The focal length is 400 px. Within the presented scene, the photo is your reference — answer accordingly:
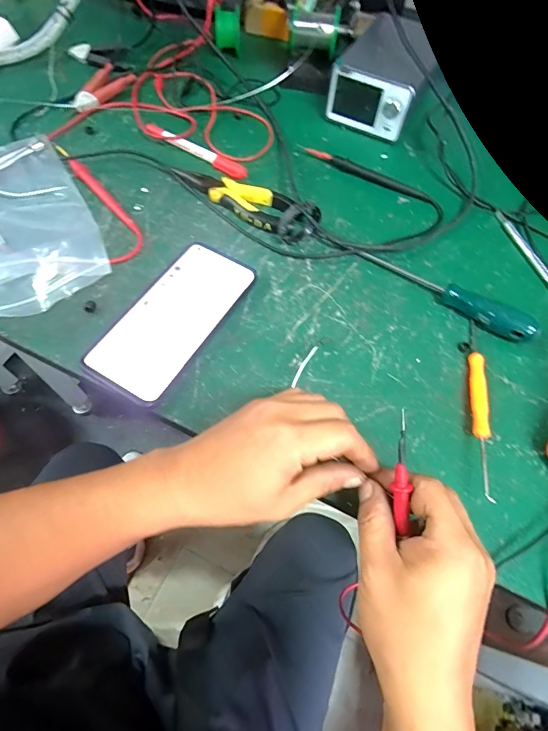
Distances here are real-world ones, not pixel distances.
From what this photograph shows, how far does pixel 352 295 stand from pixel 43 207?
313 millimetres

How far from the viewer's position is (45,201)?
0.397 m

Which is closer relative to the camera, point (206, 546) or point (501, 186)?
point (501, 186)

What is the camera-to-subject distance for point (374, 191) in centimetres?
46.1

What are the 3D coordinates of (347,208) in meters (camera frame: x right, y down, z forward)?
(0.081, -0.174, 0.440)

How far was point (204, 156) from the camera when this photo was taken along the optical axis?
459 mm

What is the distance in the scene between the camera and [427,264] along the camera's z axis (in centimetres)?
40.7

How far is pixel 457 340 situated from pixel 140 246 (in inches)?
12.35

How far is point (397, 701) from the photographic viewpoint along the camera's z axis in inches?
7.74

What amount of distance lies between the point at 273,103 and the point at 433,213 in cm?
26.4

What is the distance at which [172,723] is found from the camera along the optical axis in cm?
37.1

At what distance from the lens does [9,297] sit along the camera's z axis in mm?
344

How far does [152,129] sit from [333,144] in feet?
0.717

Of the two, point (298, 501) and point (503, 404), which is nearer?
point (298, 501)

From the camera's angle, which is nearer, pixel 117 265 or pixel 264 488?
pixel 264 488

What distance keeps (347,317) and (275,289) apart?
0.073m

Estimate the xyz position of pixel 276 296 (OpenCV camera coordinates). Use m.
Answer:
(0.003, -0.065, 0.376)

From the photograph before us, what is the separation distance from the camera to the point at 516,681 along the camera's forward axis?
1.882 ft

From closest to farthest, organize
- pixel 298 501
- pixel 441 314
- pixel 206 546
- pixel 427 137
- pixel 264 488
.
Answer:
pixel 264 488 → pixel 298 501 → pixel 441 314 → pixel 427 137 → pixel 206 546

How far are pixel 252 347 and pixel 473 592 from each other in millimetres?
231

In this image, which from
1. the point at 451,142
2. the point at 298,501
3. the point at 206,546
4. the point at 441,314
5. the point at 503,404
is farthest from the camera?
the point at 206,546

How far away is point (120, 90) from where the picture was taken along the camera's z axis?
20.02 inches

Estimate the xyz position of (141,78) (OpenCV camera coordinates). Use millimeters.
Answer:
(-175, -381, 526)
